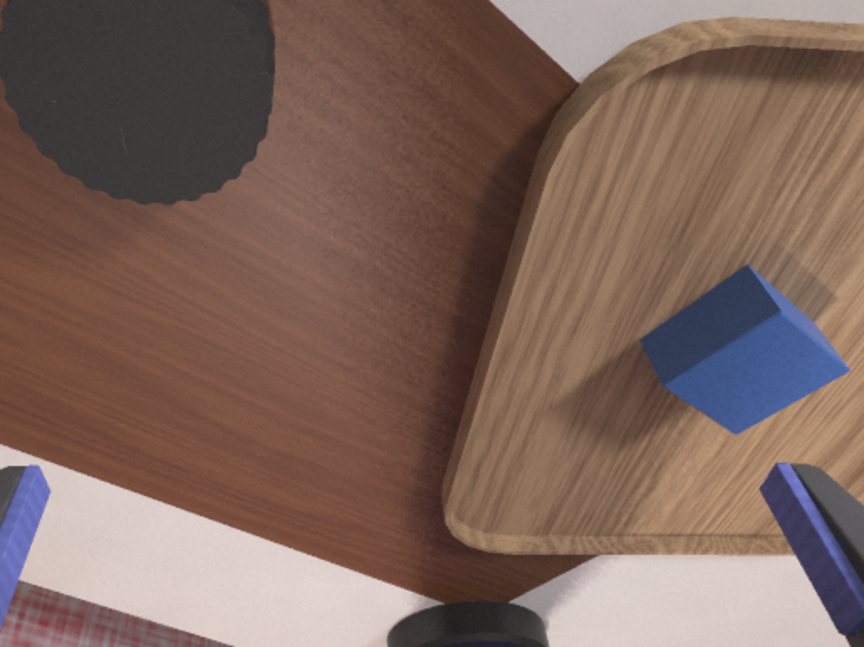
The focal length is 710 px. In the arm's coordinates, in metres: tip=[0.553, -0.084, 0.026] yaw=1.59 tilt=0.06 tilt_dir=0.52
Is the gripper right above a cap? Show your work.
Cap: at (140, 69)
Where the gripper would land: (361, 112)
Error right in the image ≈ -0.048 m
Error up in the image ≈ 0.022 m
Image right, in the arm's axes = (cos(yaw), sin(yaw)) = (cos(1.59), sin(1.59)) = (-0.019, 1.000)
Image up, in the arm's axes = (-sin(yaw), cos(yaw)) = (-1.000, -0.019)
Move = error right × image right + error up × image up = -0.048 × (-0.019, 1.000) + 0.022 × (-1.000, -0.019) = (-0.021, -0.048) m
New position = tip + move = (0.553, -0.084) + (-0.021, -0.048) = (0.532, -0.132) m
Distance to move = √((-0.021)² + (-0.048)²) = 0.052 m
Lined up (within 0.02 m)? 0.052 ≥ 0.02, so no
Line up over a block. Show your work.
Block: at (742, 352)
Where the gripper would land: (361, 112)
Error right in the image ≈ 0.113 m
Error up in the image ≈ -0.064 m
Image right, in the arm's axes = (cos(yaw), sin(yaw)) = (cos(1.59), sin(1.59)) = (-0.019, 1.000)
Image up, in the arm's axes = (-sin(yaw), cos(yaw)) = (-1.000, -0.019)
Move = error right × image right + error up × image up = 0.113 × (-0.019, 1.000) + (-0.064) × (-1.000, -0.019) = (0.062, 0.114) m
New position = tip + move = (0.553, -0.084) + (0.062, 0.114) = (0.615, 0.030) m
Distance to move = √(0.062² + 0.114²) = 0.130 m
Lined up already (within 0.02 m)? 0.130 ≥ 0.02, so no
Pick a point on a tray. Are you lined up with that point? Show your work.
Tray: at (646, 253)
Where the gripper would land: (361, 112)
Error right in the image ≈ 0.086 m
Error up in the image ≈ -0.045 m
Image right, in the arm's axes = (cos(yaw), sin(yaw)) = (cos(1.59), sin(1.59)) = (-0.019, 1.000)
Image up, in the arm's axes = (-sin(yaw), cos(yaw)) = (-1.000, -0.019)
Move = error right × image right + error up × image up = 0.086 × (-0.019, 1.000) + (-0.045) × (-1.000, -0.019) = (0.043, 0.087) m
New position = tip + move = (0.553, -0.084) + (0.043, 0.087) = (0.596, 0.003) m
Distance to move = √(0.043² + 0.087²) = 0.097 m
Lined up (within 0.02 m)? 0.097 ≥ 0.02, so no
